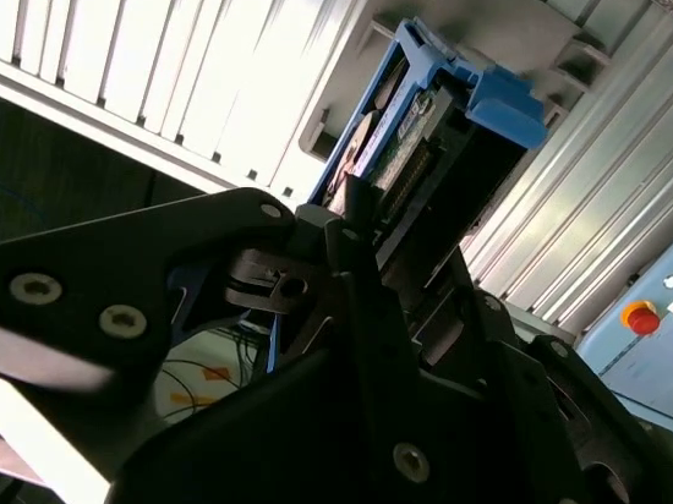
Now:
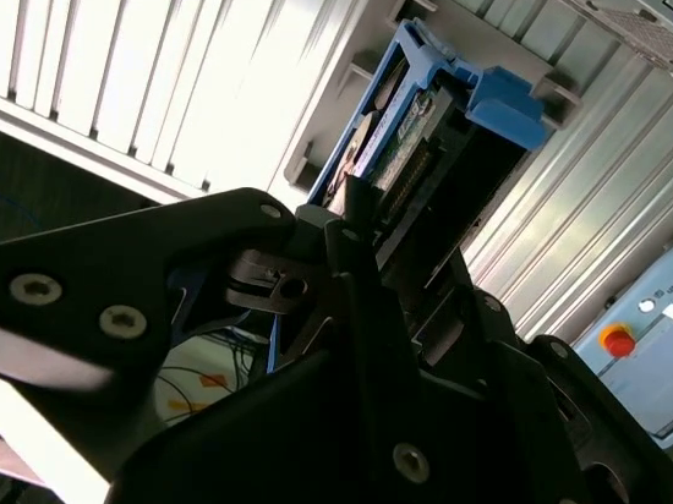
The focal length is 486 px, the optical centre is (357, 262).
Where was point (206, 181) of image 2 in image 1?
[216, 153]
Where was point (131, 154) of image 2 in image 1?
[140, 124]
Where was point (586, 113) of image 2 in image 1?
[614, 76]
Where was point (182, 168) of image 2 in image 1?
[192, 139]
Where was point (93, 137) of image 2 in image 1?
[101, 105]
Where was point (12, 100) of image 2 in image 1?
[17, 66]
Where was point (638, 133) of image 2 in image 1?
[666, 99]
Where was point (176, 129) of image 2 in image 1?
[187, 96]
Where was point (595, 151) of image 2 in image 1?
[621, 118]
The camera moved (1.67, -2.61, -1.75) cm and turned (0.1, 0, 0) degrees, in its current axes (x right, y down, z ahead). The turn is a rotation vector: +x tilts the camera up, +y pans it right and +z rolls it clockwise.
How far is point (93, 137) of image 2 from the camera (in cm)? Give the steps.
Same point in image 1: (101, 105)
Lens distortion: small
With the camera's turn undone = (101, 105) rotated by (-0.1, 0, 0) degrees = (101, 106)
Shift in y = 106 - 137 = -31 px
Pixels from centre = 106 - 262 = -156 px
Depth = (focal length · move down - pixels from centre · move ahead) / shift = (486 · (-2.61) - (-156) · (-1.75)) / (-31) = (-1268.46 - 273) / (-31) = -1541.46 / (-31) = 49.7 cm
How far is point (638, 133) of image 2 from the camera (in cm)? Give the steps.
Same point in image 1: (666, 99)
Lens distortion: small
With the camera's turn undone = (666, 99) rotated by (-0.1, 0, 0) degrees = (666, 100)
Shift in y = 100 - 133 = -33 px
Pixels from centre = 100 - 262 = -162 px
Depth = (focal length · move down - pixels from centre · move ahead) / shift = (486 · (-2.61) - (-162) · (-1.75)) / (-33) = (-1268.46 - 283.5) / (-33) = -1551.96 / (-33) = 47.0 cm
